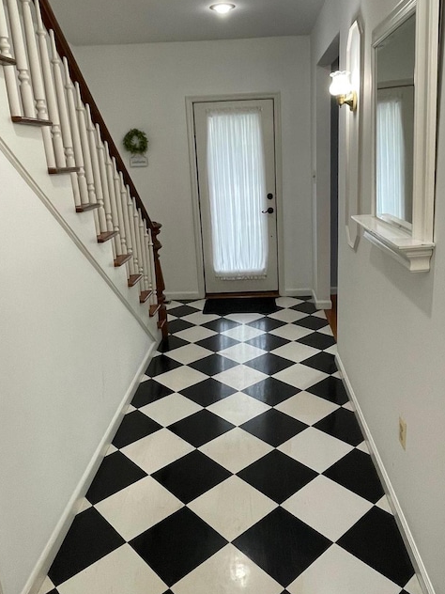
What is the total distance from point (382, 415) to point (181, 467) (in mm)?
999

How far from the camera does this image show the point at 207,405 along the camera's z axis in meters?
2.90

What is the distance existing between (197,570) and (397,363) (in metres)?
1.09

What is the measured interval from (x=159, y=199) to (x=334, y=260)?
6.23 ft

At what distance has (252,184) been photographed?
4.63 m

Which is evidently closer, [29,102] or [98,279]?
[29,102]

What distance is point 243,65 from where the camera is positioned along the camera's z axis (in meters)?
4.30

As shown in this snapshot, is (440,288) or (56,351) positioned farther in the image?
(56,351)

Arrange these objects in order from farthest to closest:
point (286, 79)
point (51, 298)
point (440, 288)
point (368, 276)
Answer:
point (286, 79) > point (368, 276) > point (51, 298) > point (440, 288)

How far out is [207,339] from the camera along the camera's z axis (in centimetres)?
393

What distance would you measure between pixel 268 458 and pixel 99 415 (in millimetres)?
888

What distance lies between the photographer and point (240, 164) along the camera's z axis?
459 cm

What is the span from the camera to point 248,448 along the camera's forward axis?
2.45 m

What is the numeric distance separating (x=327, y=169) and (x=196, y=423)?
2.61m

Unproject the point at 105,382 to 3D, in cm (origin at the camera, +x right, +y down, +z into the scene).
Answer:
(-63, 46, 259)

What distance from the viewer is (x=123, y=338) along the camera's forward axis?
2955 mm

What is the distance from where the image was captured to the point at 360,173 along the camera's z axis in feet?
7.85

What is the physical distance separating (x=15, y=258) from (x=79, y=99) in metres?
1.13

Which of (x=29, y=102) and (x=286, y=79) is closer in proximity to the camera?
(x=29, y=102)

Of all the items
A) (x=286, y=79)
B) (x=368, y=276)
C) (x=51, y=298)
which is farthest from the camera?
(x=286, y=79)

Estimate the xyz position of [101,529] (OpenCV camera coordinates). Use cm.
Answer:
(-50, 96, 199)

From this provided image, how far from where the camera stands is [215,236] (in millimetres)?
4823

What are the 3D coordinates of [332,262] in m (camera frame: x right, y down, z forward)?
(1.14, -0.36, 4.81)
